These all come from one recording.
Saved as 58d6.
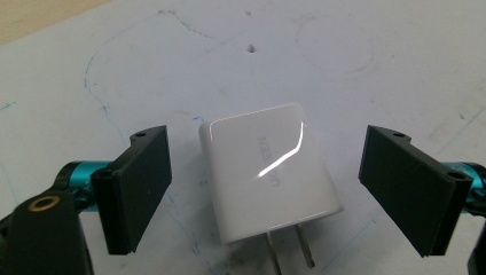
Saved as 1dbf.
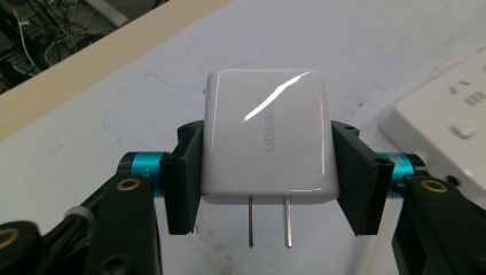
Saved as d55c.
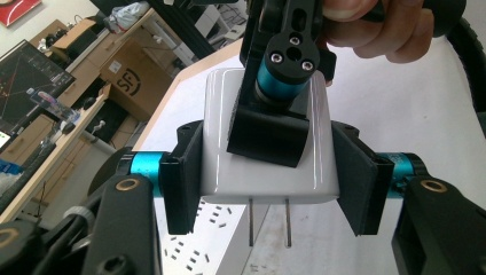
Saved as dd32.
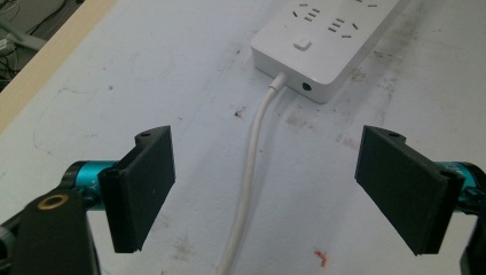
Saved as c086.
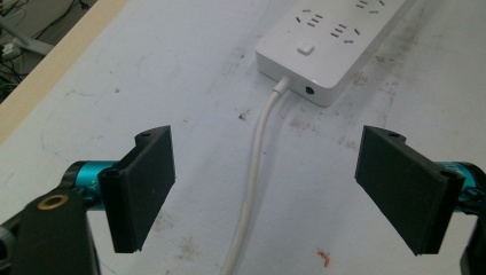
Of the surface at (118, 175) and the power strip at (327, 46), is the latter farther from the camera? Yes
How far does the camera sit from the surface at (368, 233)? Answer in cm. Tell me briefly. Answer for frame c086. Approximately 17.4 centimeters.
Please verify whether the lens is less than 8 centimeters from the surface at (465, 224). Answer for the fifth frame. No
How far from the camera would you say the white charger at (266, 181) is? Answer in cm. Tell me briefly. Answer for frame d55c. 9.2 centimeters.
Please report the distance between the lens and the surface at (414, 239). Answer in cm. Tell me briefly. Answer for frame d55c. Close to 6.9 centimeters.
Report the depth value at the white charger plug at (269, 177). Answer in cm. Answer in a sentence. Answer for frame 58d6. I'd estimate 9.4 centimeters.
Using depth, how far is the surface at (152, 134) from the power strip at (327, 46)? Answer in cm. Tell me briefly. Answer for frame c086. Estimated: 18.3 centimeters.
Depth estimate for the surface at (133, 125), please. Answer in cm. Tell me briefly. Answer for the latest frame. Roughly 25.8 centimeters from the viewpoint.
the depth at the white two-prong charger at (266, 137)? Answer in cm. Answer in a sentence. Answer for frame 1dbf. It's 9.9 centimeters away.
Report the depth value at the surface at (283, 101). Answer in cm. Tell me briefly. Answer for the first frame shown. Around 13.6 centimeters.
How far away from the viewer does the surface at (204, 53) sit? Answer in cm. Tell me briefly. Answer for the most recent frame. Looks like 28.5 centimeters.
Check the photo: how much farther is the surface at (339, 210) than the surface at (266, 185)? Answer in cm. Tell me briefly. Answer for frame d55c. Around 9.9 centimeters, I think.
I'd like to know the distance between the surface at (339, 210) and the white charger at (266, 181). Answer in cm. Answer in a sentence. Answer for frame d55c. That's roughly 12.5 centimeters.
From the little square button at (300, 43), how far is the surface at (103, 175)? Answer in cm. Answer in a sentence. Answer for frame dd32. I get 19.3 centimeters.
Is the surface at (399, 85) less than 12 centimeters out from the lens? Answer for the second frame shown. No
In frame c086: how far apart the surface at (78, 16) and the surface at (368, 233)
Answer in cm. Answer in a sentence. My estimate is 211.9 centimeters.
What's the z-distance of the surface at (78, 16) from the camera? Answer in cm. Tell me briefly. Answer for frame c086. Roughly 167.6 centimeters from the viewpoint.
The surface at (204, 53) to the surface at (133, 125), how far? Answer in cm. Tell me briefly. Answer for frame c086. Approximately 11.3 centimeters.
